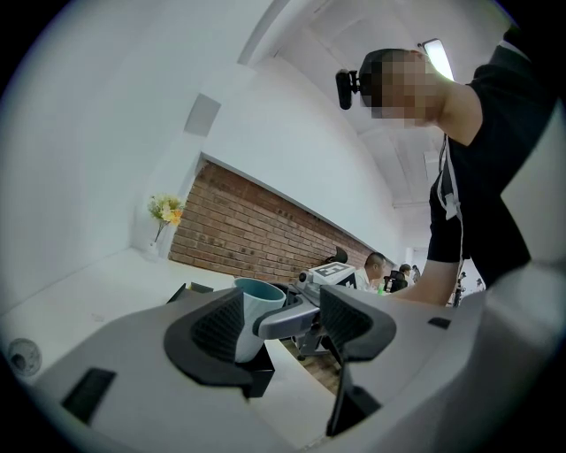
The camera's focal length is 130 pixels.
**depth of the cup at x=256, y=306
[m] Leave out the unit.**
0.139

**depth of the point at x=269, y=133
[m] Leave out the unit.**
0.882

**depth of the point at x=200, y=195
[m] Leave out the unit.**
0.770

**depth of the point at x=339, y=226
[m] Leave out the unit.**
1.394

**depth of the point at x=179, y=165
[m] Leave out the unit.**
0.545

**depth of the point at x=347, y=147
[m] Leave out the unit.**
1.489

